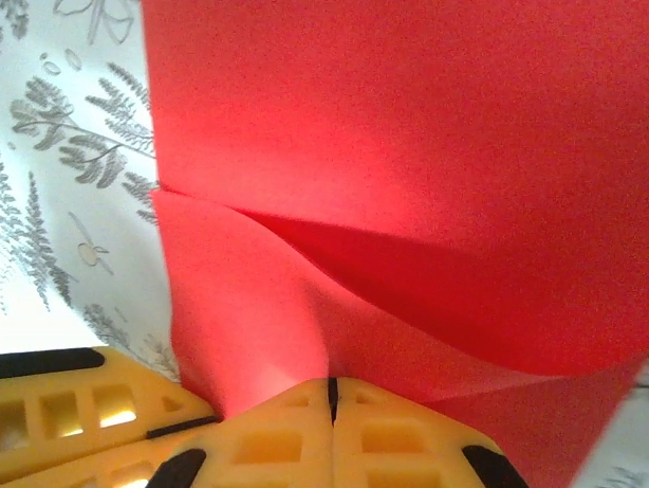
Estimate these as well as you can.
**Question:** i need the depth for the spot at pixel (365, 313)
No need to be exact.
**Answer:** Approx. 3 in.

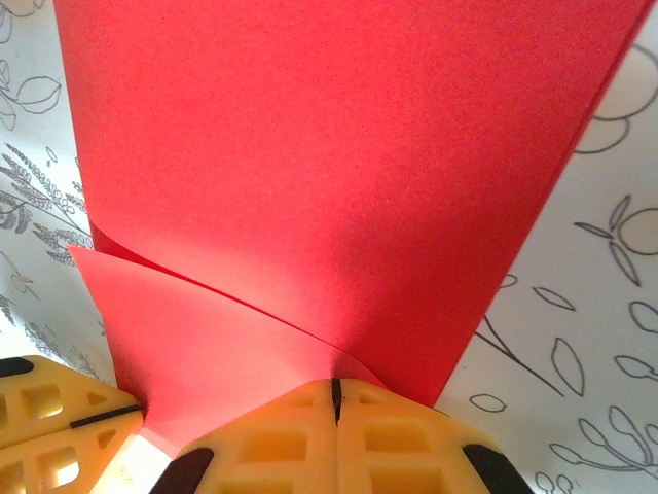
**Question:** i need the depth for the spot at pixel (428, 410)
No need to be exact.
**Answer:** Approx. 3 in.

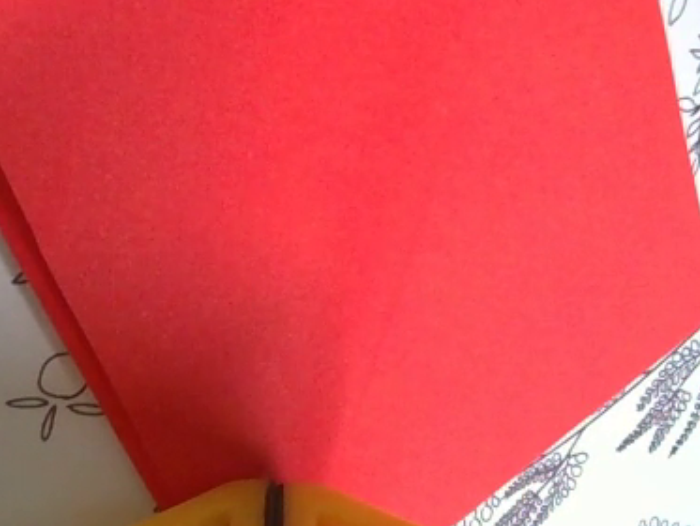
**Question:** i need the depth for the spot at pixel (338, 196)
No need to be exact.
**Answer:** Approx. 4 in.

